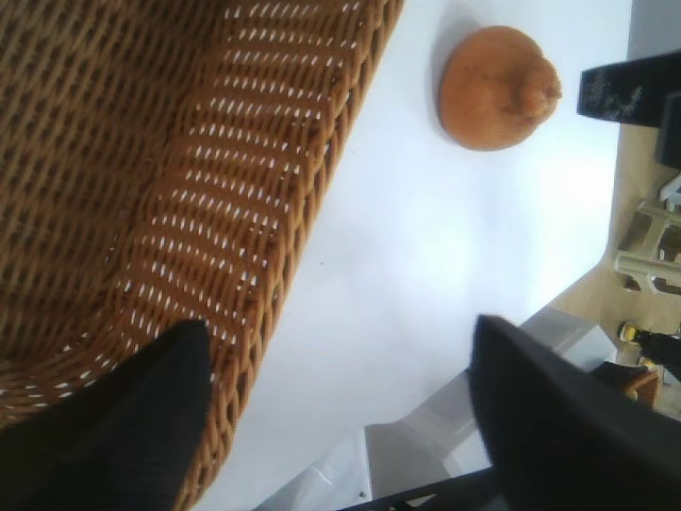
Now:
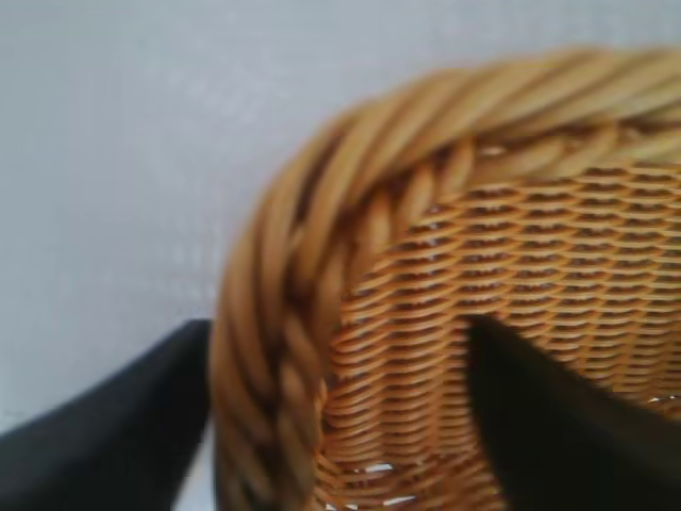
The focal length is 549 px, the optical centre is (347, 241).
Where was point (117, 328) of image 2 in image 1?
out of view
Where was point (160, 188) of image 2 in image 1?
out of view
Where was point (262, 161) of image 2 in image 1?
out of view
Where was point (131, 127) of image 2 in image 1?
out of view
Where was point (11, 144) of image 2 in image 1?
out of view
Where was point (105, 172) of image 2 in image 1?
out of view
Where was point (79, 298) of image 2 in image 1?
out of view
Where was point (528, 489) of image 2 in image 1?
on the gripper
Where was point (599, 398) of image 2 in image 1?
on the gripper
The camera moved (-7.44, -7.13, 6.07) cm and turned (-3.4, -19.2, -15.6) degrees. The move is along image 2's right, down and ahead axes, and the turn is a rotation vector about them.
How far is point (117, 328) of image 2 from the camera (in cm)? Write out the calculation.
Match in image 1: out of view, so can't triangulate
Depth ≈ 16.3 cm
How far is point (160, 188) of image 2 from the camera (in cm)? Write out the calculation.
Match in image 1: out of view, so can't triangulate
Depth ≈ 15.0 cm
